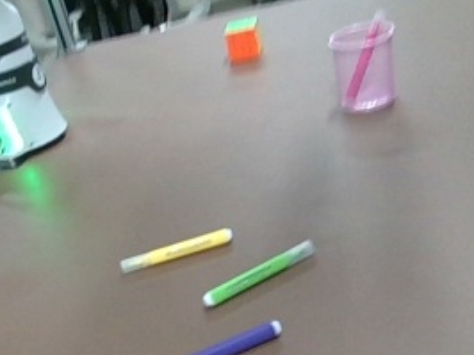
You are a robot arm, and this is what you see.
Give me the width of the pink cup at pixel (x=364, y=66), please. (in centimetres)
Just about 7.6 centimetres.
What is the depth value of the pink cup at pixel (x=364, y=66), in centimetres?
It's about 95.0 centimetres away.
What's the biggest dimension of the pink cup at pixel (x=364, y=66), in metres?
0.127 metres end to end.
